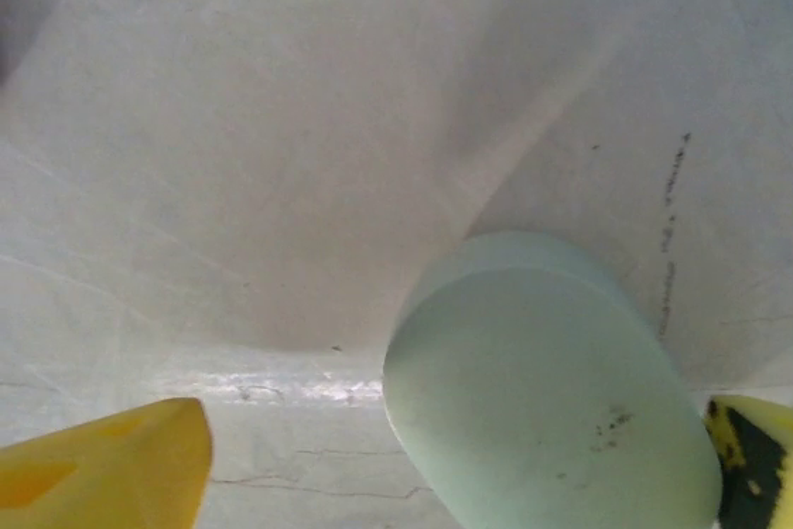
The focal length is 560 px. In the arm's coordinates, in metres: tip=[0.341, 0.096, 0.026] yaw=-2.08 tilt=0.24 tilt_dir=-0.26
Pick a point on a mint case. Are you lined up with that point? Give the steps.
Mint case: pixel (544, 399)
Going straight down, the gripper lands at: (454, 426)
Gap right in the picture ≈ 0.014 m
Gap up in the picture ≈ 0.012 m
Picture right, in the arm's axes = (cos(yaw), sin(yaw)) = (cos(-2.08), sin(-2.08)) = (-0.487, -0.873)
Picture up, in the arm's axes = (-sin(yaw), cos(yaw)) = (0.873, -0.487)
Move = gap right · picture right + gap up · picture up = 0.014 · (-0.487, -0.873) + 0.012 · (0.873, -0.487) = (0.004, -0.018) m
Goal = tip + move = (0.341, 0.096) + (0.004, -0.018) = (0.345, 0.078) m
Length of the move = √(0.004² + (-0.018)²) = 0.018 m
Lined up (within 0.02 m)? 0.018 < 0.02, so yes
